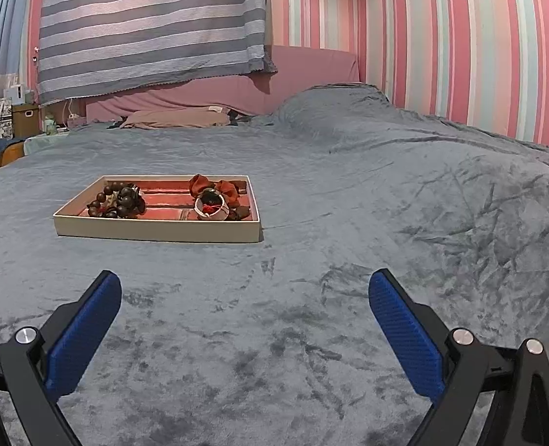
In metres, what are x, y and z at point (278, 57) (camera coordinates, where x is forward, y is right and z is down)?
(1.878, 0.049, -1.140)

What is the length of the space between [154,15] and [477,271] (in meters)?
2.176

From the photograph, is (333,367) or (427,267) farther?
(427,267)

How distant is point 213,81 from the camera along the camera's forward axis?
6.041 feet

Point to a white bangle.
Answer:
[212,210]

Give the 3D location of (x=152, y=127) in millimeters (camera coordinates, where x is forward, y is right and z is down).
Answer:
(1552, -693, -538)

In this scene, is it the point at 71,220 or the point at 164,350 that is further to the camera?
the point at 71,220

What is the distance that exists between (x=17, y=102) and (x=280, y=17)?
2.147m

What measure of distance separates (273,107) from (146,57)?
95.1cm

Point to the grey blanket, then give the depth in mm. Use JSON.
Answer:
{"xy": [413, 228], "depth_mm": 446}

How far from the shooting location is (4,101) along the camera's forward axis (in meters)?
1.373

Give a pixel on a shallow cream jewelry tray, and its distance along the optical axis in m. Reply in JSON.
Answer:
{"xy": [154, 233], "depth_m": 0.416}

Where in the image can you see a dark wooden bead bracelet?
(118, 200)

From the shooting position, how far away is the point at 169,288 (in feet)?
1.064

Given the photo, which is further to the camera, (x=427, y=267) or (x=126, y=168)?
(x=126, y=168)

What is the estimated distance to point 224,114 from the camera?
5.909 ft

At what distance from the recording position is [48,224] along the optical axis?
1.405ft

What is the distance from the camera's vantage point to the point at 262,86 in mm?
1911

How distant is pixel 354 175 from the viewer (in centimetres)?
69.3

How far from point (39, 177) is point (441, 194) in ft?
3.279

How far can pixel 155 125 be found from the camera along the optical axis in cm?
156.6
